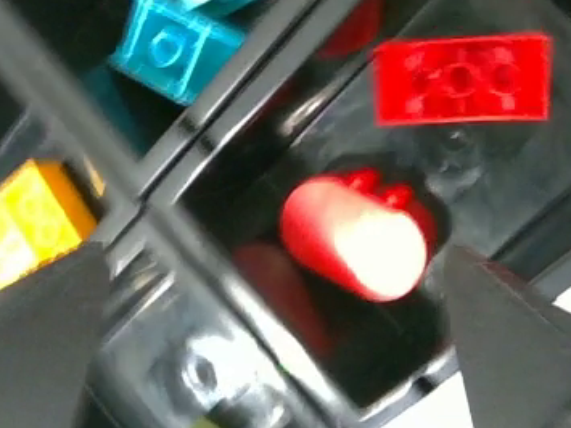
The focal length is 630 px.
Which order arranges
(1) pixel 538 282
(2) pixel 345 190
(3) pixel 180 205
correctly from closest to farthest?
(1) pixel 538 282 → (3) pixel 180 205 → (2) pixel 345 190

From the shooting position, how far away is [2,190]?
0.334 metres

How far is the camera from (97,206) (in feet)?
1.106

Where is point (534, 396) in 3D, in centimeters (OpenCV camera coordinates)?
(3.6, 2.7, 9.2)

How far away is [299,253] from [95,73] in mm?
113

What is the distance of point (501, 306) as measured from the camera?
10.8 cm

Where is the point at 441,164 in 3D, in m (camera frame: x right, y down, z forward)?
(0.067, -0.021, 0.269)

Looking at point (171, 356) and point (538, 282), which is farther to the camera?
point (171, 356)

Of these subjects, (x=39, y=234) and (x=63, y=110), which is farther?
(x=39, y=234)

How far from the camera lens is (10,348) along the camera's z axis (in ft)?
0.335

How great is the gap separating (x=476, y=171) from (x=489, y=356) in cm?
16.3

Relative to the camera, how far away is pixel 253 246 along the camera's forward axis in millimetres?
257

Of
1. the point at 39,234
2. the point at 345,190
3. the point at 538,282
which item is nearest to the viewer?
the point at 538,282

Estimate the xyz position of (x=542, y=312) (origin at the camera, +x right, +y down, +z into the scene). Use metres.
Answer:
(0.041, 0.016, 0.101)

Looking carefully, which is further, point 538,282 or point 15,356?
point 538,282

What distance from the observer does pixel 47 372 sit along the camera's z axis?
11.8 cm

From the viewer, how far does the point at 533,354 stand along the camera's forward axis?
3.66 inches

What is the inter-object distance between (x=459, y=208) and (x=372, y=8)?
0.097 metres

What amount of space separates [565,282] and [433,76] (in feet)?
0.293

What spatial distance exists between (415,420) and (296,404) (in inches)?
3.77

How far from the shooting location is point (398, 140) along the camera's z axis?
0.274 meters

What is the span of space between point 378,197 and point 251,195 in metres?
0.068

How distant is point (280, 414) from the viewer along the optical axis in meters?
0.322
